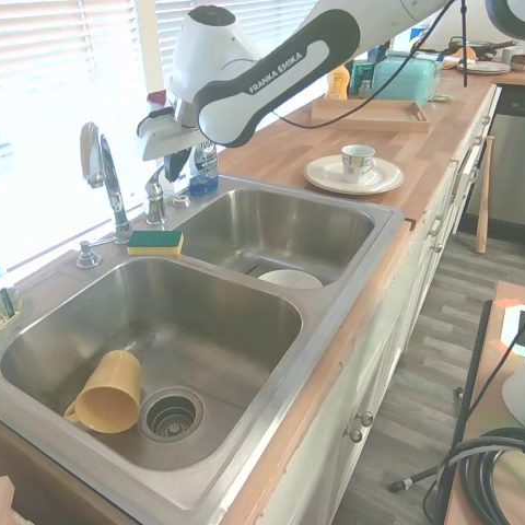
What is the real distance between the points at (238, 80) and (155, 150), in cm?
24.1
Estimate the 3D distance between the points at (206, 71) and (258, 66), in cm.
13.1
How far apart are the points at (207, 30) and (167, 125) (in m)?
0.172
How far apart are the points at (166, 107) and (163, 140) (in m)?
0.055
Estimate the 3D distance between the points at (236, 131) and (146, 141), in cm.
19.5
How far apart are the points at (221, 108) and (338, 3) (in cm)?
19.0
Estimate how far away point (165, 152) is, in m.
0.790
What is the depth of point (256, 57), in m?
0.651
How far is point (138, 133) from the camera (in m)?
0.729
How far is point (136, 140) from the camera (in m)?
0.749
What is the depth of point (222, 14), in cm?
63.5
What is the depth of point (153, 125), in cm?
72.5
